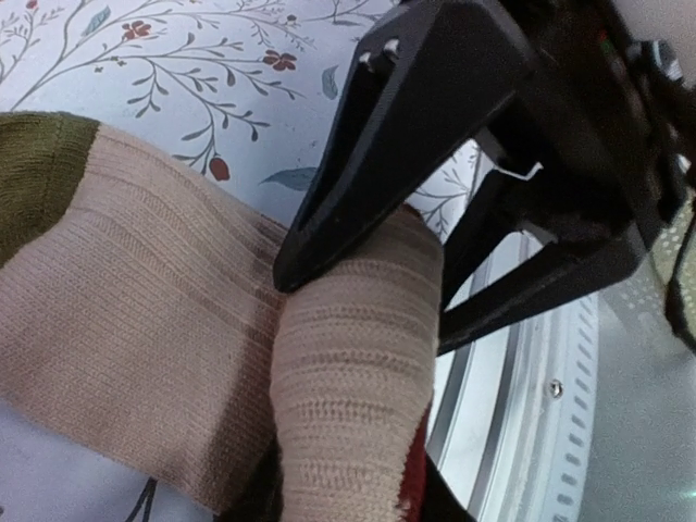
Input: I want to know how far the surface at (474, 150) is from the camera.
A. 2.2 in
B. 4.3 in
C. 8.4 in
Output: C
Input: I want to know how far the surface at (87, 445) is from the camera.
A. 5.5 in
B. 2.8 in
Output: B
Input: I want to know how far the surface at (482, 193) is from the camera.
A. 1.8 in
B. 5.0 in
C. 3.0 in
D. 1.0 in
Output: B
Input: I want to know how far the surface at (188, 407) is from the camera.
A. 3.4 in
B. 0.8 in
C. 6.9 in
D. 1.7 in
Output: A
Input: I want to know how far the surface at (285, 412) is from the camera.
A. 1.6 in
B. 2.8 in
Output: B
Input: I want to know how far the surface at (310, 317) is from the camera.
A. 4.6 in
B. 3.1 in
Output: B
